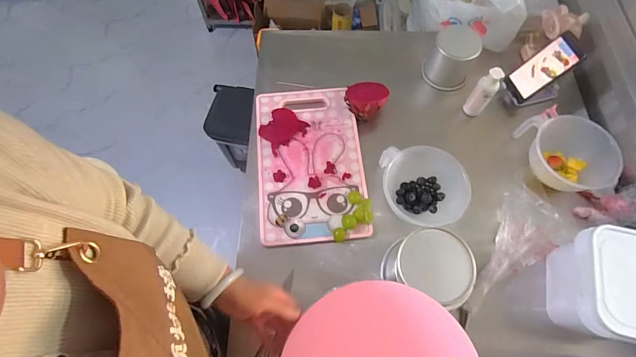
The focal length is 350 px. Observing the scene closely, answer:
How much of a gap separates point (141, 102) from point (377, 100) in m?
1.695

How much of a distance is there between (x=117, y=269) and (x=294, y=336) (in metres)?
0.301

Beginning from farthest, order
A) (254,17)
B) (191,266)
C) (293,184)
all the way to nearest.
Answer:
(254,17)
(293,184)
(191,266)

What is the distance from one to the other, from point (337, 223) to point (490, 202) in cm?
33.5

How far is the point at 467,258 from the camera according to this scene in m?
0.608

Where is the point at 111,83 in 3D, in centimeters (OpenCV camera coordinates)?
(-115.3, -53.4, 195.4)

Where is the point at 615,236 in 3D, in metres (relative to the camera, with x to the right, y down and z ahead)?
(0.479, 0.093, 0.564)

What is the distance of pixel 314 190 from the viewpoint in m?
0.733

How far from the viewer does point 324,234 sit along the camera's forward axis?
69.6 centimetres

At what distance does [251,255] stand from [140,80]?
1.700 meters

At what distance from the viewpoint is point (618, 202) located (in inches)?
26.94

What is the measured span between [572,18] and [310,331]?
2.820 feet

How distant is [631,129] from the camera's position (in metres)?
0.735

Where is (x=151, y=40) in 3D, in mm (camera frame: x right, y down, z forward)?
(-945, -783, 1985)

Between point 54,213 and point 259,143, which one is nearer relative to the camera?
point 54,213

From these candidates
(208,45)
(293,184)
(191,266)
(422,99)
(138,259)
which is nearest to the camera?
(138,259)

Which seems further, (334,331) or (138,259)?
(334,331)

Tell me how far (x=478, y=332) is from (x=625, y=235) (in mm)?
374

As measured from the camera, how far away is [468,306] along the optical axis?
0.628 metres

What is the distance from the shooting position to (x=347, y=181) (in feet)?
2.424

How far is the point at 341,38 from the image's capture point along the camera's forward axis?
98.4cm

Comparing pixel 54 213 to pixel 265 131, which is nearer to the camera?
pixel 54 213

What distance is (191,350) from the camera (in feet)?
1.231
